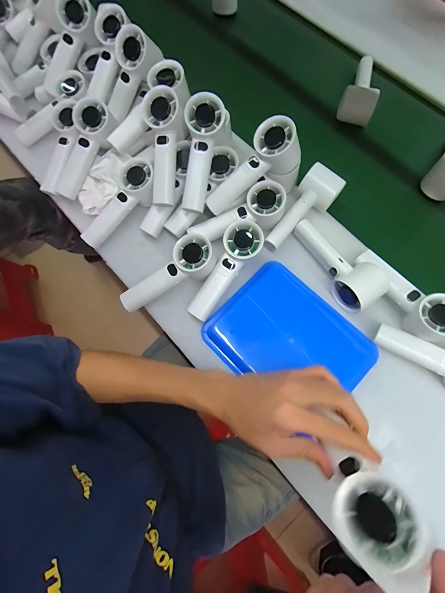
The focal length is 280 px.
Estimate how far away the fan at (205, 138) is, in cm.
42.7
